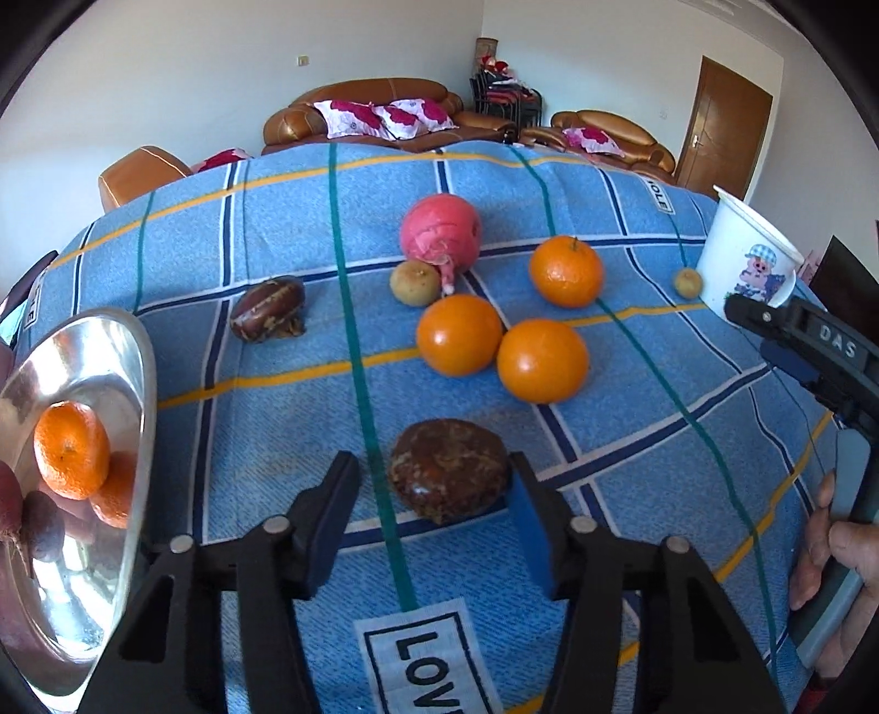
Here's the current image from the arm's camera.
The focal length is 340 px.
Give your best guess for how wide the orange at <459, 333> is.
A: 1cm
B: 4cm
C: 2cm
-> B
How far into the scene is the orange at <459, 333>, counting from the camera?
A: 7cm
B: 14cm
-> B
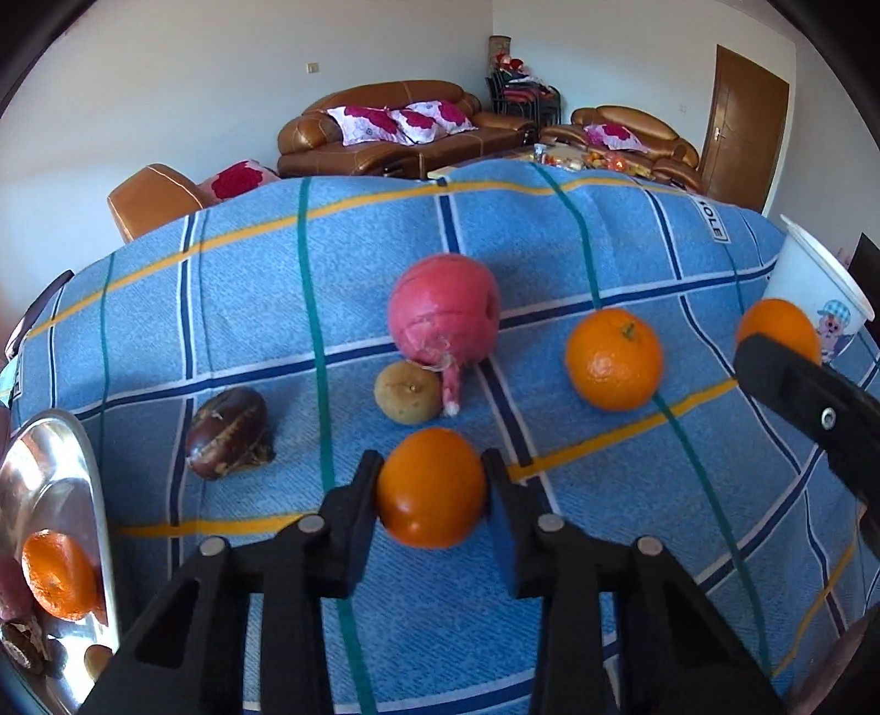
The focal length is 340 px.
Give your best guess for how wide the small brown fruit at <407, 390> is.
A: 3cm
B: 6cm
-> A
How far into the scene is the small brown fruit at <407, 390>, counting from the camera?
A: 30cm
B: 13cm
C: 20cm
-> B
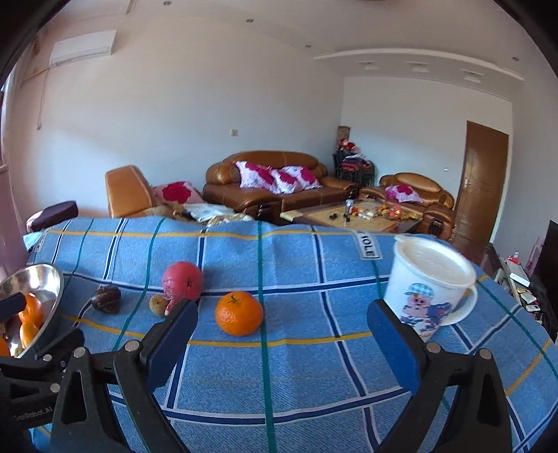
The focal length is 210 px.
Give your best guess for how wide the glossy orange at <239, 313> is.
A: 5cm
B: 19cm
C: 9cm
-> A
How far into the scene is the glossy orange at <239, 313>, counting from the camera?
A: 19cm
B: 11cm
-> A
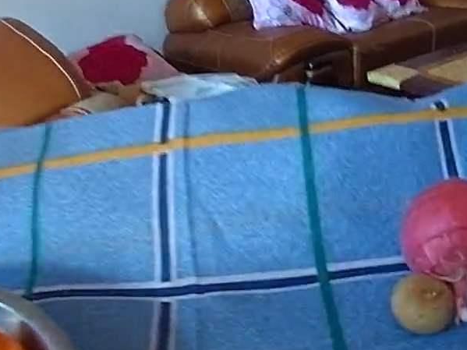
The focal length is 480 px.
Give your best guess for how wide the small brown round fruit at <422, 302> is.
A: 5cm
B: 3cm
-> B
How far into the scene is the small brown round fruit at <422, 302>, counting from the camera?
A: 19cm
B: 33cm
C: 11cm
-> A
